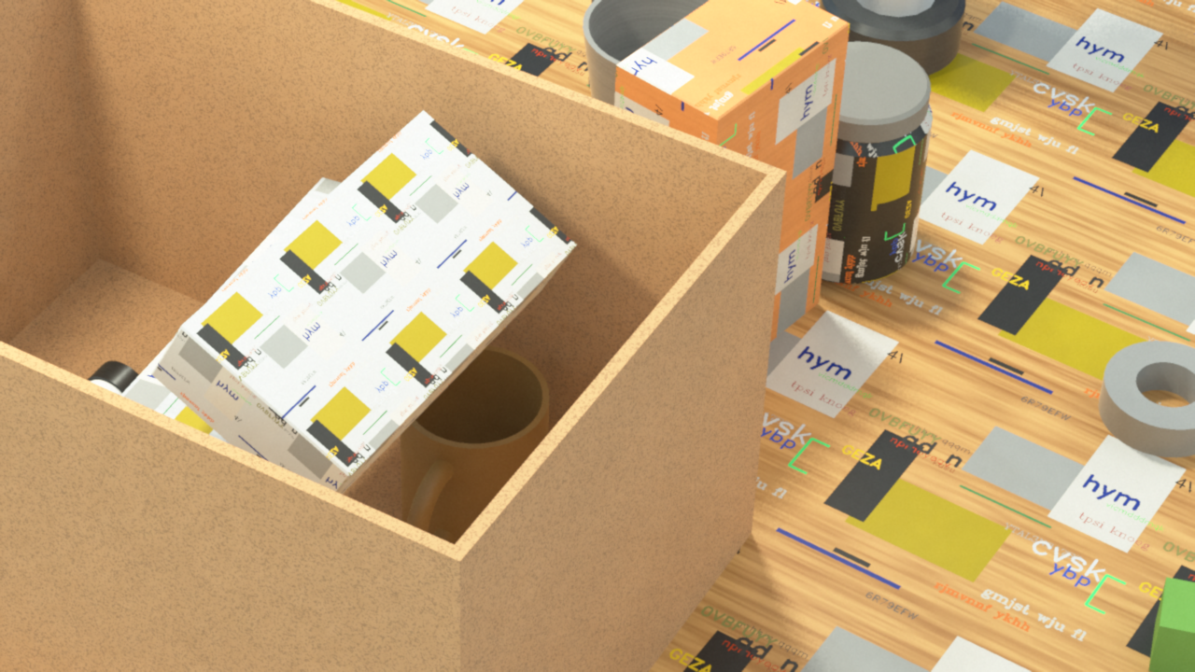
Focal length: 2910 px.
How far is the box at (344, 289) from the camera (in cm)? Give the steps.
True size ~ 9.1 cm
Endpoints: (285, 232), (444, 388)
Size in the image = sqrt((444 - 285)**2 + (388 - 232)**2) = 223 px
Depth = focal length * true size / size in the image = 2910 * 9.1 / 223 = 118.7 cm
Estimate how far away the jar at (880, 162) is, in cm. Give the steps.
True size ~ 11.9 cm
Endpoints: (867, 280), (893, 49)
Size in the image = sqrt((893 - 867)**2 + (280 - 49)**2) = 232 px
Depth = focal length * true size / size in the image = 2910 * 11.9 / 232 = 149.3 cm
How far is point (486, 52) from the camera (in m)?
1.634
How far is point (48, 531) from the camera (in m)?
1.181
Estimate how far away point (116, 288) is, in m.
1.475
